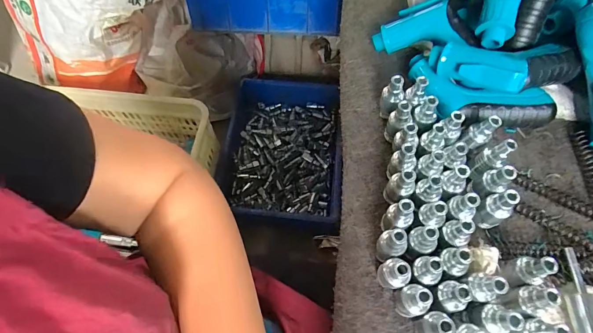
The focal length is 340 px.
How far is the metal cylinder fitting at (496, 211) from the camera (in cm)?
28.8
